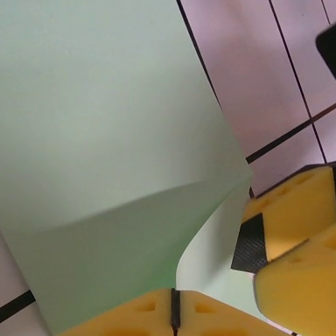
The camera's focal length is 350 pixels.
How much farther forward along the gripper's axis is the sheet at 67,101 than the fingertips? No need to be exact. 2 in
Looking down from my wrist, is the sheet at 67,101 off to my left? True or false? true
